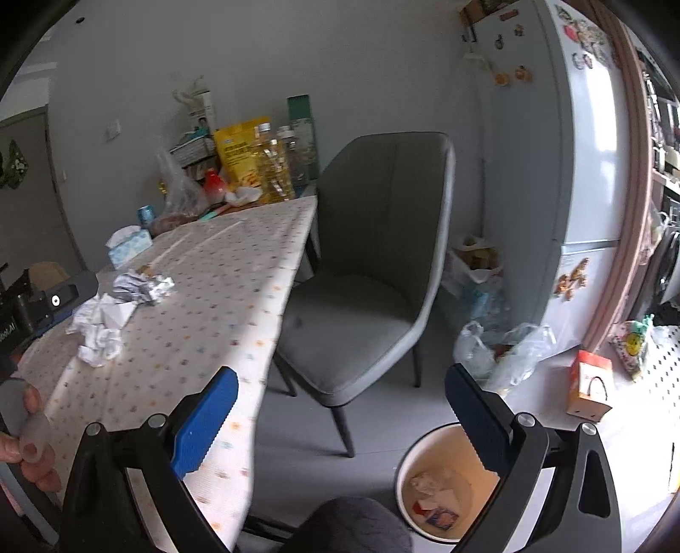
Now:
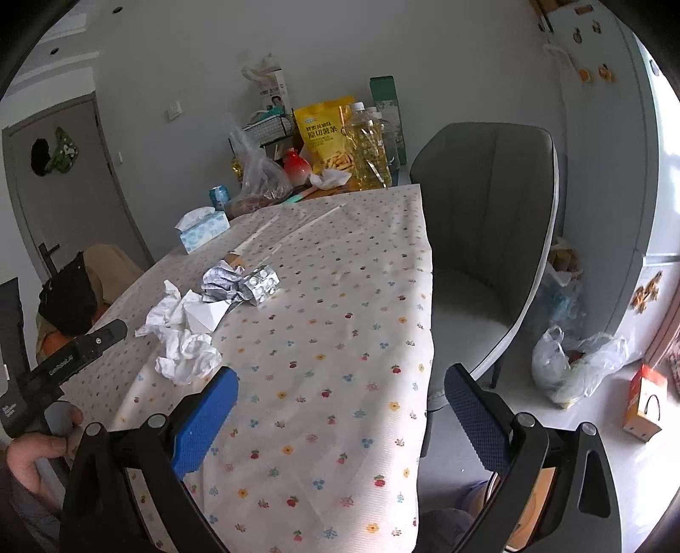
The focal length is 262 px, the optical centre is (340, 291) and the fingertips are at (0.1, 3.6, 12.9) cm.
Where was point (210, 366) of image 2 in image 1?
[115, 351]
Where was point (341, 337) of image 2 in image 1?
[204, 322]
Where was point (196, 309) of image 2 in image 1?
[111, 309]
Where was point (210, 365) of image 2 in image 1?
[115, 350]
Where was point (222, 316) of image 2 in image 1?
[130, 315]
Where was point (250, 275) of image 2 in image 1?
[150, 280]
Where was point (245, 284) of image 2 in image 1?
[145, 287]
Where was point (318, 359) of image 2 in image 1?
[185, 339]
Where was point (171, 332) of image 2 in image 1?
[90, 326]
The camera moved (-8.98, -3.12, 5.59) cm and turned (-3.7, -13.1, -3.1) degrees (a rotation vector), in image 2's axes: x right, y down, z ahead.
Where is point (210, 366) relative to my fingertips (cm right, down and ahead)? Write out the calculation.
Same point in image 1: (115, 351)
Lens distortion: too large to triangulate
Estimated depth ≈ 22.7 cm
Right of the camera ≈ -12.8 cm
Down from the camera ≈ 7.4 cm
From the fingertips = (right, down, depth) - fingertips = (-12.8, 7.4, 22.7) - (0.1, 3.6, 12.9) = (-12.9, 3.8, 9.8) cm
Between the fingers? no
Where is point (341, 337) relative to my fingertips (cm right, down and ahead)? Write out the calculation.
Same point in image 1: (204, 322)
Lens distortion: too large to triangulate
Estimated depth ≈ 23.7 cm
Right of the camera = (x - centre x) * depth / focal length = (341 - 340) * 23.7 / 262 = 0.1 cm
Down from the camera = (y - centre y) * depth / focal length = (337 - 291) * 23.7 / 262 = 4.2 cm
From the fingertips = (right, down, depth) - fingertips = (0.1, 4.2, 23.7) - (0.1, 3.6, 12.9) = (0.0, 0.6, 10.8) cm
Between the fingers? no
